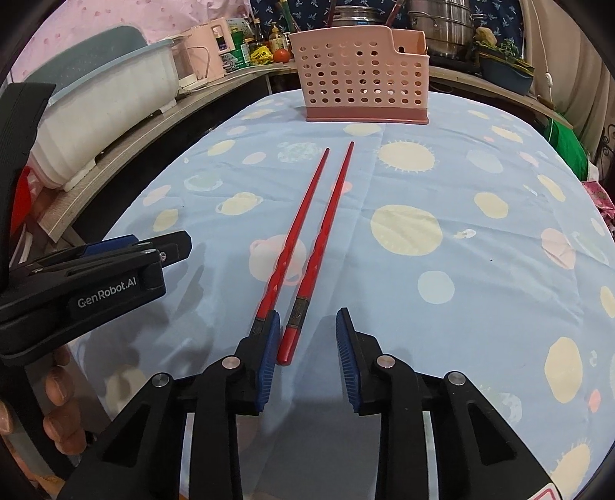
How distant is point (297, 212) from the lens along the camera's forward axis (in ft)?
0.625

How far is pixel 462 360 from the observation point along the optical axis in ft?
0.332

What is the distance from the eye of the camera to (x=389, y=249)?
155mm

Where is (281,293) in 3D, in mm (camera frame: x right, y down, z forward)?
(-18, 22, 148)

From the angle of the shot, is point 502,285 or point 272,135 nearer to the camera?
point 502,285

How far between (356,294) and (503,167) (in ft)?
0.784

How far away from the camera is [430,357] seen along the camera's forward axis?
0.353 ft

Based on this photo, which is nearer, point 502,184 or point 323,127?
point 502,184

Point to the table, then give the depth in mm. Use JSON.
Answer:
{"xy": [481, 277], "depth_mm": 128}

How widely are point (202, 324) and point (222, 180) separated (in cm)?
17.4

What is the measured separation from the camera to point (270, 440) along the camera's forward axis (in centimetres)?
9.4

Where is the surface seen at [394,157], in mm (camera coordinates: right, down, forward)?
(89, -105, 222)

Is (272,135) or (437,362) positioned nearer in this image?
(437,362)

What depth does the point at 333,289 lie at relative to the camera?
144 millimetres

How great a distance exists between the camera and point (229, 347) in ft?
0.427

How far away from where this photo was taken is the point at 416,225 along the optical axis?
0.164 m

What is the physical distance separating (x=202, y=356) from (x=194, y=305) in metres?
0.040

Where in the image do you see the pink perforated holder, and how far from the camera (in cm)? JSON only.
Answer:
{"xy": [361, 83], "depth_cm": 25.5}

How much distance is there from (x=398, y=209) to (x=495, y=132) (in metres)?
0.284
